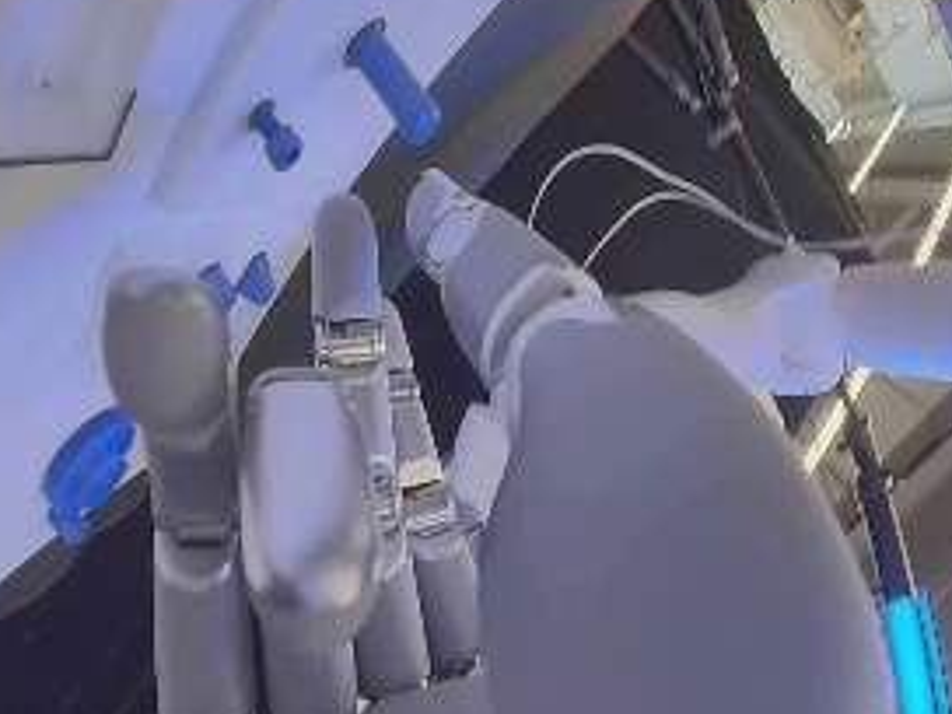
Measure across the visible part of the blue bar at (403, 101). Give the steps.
Actual span ≈ 4.7 cm
Opposite edges: (360, 34), (428, 139)
Span in pixels = sqrt((428 - 360)^2 + (139 - 34)^2) = 125 px
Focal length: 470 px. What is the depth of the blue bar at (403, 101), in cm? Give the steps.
Depth = focal length * actual span / span in pixels = 470 * 4.7 / 125 = 17.7 cm
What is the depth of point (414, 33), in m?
0.205
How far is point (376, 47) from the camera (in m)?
0.164
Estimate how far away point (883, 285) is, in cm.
36.6
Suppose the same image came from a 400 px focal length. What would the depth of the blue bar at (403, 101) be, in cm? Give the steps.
Depth = focal length * actual span / span in pixels = 400 * 4.7 / 125 = 15.0 cm
